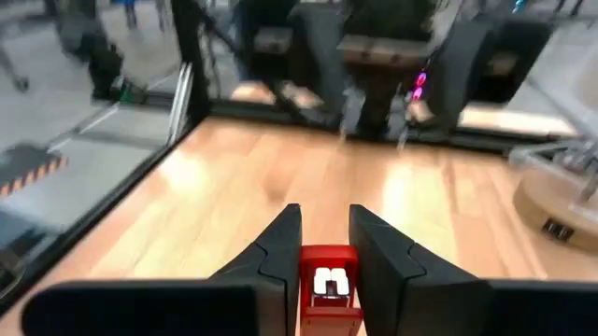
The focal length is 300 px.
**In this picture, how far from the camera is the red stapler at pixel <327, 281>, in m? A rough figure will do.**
Around 0.08 m.

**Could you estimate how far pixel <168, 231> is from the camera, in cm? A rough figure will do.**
Maybe 40 cm.

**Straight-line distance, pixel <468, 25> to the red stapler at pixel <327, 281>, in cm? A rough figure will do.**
Approximately 18 cm.

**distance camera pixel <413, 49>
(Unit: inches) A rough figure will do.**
I'd say 8 in.

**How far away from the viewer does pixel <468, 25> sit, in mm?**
That's 181 mm.

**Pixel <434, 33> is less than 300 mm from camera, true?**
yes

